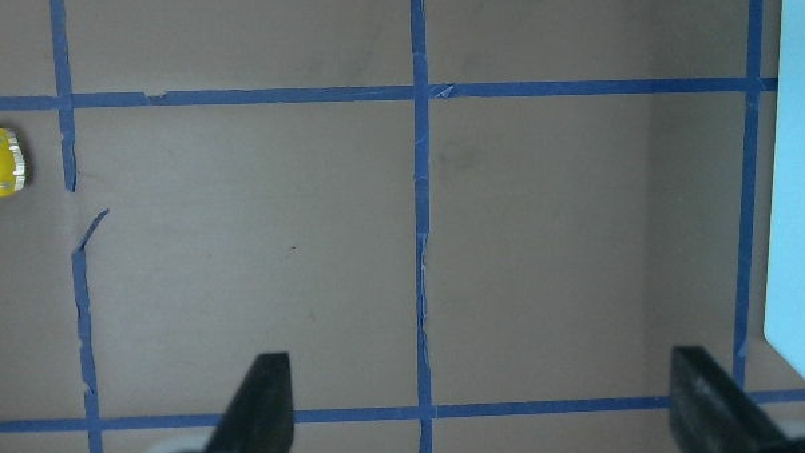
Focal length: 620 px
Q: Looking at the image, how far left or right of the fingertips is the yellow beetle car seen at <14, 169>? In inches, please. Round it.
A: left 12
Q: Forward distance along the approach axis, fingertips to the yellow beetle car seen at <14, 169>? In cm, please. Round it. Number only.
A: 26
